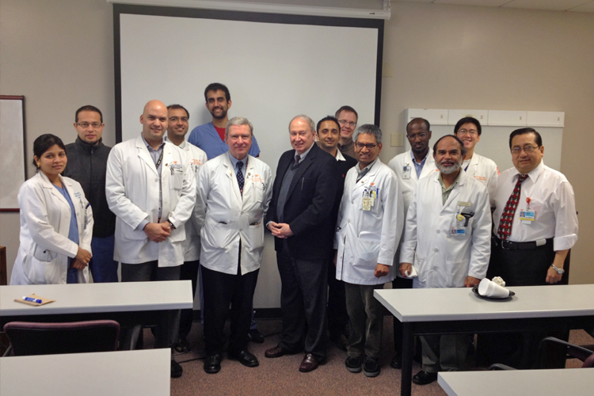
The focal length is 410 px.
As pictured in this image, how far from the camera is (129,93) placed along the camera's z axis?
11.8 ft

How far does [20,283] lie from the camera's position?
2.28 metres

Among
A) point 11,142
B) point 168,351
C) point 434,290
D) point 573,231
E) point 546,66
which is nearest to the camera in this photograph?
point 168,351

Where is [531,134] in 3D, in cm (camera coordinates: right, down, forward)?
(150, -41, 264)

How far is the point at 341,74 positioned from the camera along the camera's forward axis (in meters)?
3.88

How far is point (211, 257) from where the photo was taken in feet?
9.17

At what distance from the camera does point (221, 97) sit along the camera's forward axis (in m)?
3.35

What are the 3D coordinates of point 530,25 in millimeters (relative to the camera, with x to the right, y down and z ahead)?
(2361, -1744, 4168)

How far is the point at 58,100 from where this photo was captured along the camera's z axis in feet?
11.8

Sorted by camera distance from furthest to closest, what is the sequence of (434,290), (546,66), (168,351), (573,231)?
(546,66)
(573,231)
(434,290)
(168,351)

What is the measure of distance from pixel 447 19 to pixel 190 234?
126 inches

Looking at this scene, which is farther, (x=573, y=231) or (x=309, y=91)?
(x=309, y=91)

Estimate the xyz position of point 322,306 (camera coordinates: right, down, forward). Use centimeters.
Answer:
(18, 76, 288)

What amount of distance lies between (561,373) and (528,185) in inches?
65.3

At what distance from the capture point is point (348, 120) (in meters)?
3.48

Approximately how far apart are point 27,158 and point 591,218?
5.57 m

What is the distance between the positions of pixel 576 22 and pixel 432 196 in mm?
3126

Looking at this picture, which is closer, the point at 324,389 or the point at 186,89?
the point at 324,389

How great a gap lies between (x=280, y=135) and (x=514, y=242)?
7.05 ft

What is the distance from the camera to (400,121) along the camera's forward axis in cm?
406

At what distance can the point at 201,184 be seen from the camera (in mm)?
2848

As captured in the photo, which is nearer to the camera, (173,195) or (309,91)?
(173,195)

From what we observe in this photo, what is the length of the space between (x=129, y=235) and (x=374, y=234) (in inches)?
63.0
